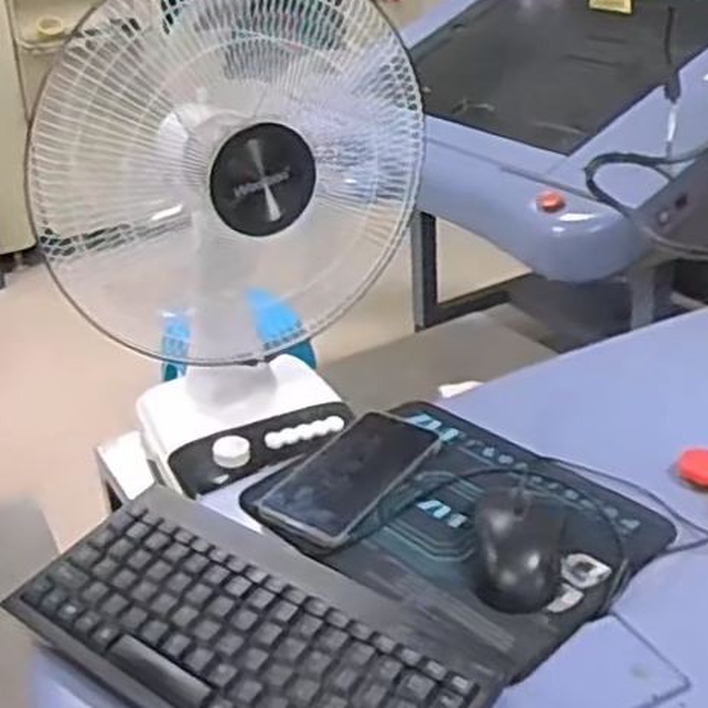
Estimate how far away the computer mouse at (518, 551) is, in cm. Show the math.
Edge pixels: (518, 488), (518, 614)
True span across the view ≈ 8.5 cm
Apparent span = 614 - 488 = 126 px
Focal length ≈ 930 px
Distance from the camera = focal length * true span / apparent span = 930 * 8.5 / 126 = 62.7 cm
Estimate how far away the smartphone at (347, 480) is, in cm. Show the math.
Edge pixels: (289, 534), (405, 419)
True span across the view ≈ 12.9 cm
Apparent span = sqrt((405 - 289)^2 + (534 - 419)^2) = 163 px
Distance from the camera = focal length * true span / apparent span = 930 * 12.9 / 163 = 73.6 cm
